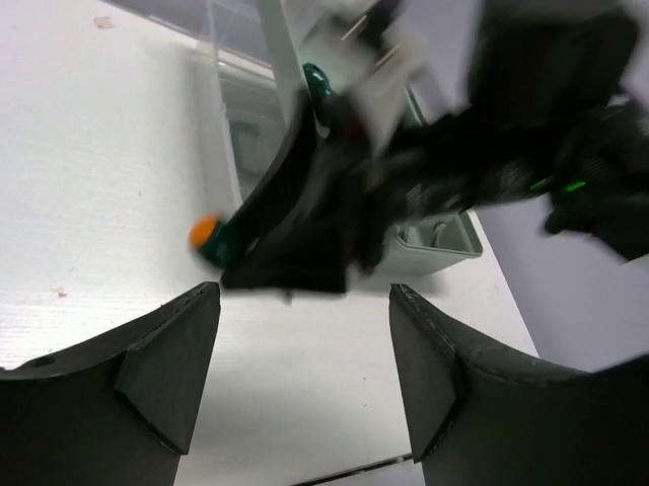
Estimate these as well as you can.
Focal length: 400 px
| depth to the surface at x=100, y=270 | 16.4 inches |
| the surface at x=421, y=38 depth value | 31.9 inches |
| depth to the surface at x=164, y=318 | 4.1 inches |
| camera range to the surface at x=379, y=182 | 7.7 inches |
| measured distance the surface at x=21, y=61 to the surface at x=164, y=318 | 21.8 inches |
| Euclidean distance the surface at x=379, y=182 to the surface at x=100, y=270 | 13.5 inches |
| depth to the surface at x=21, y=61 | 19.0 inches |
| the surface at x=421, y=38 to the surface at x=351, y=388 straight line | 27.5 inches |
